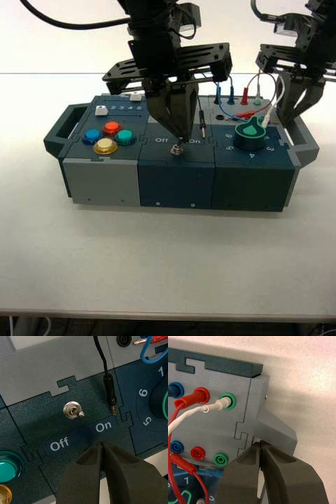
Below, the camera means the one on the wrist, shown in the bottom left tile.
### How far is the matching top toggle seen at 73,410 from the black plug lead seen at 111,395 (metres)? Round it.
About 0.04 m

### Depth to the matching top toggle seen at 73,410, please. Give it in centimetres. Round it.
About 14 cm

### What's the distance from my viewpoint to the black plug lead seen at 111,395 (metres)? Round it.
About 0.13 m

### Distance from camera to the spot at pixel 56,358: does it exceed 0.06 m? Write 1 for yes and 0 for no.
1

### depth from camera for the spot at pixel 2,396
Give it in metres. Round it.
About 0.13 m

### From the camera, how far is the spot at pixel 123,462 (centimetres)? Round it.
About 9 cm

